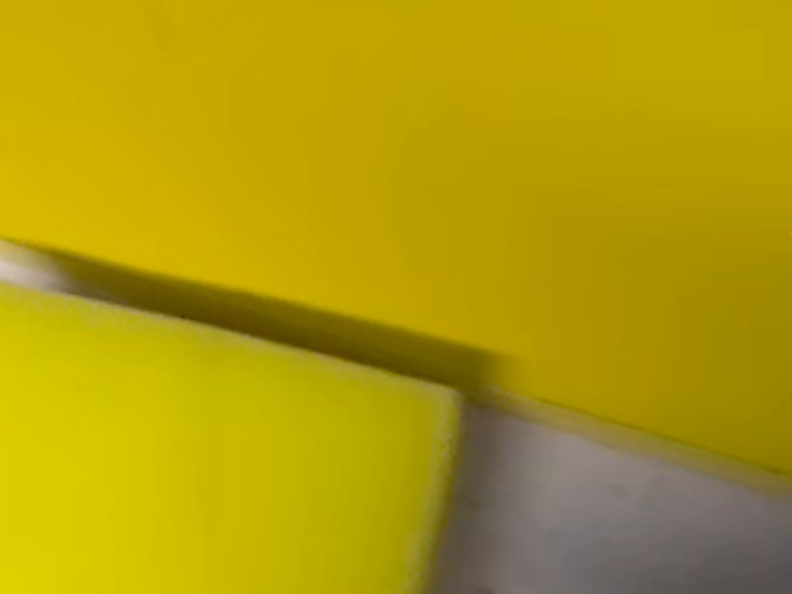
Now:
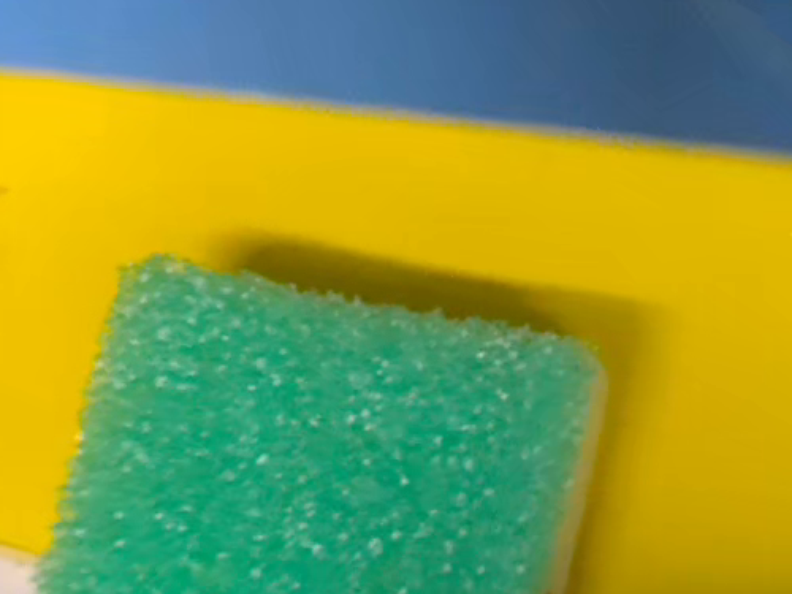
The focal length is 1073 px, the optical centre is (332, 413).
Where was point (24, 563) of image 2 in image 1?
out of view
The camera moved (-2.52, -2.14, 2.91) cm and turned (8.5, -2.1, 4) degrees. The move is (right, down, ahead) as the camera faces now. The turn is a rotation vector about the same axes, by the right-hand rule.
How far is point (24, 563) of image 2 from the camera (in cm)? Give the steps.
In image 1: out of view, so can't triangulate
Depth ≈ 18.7 cm
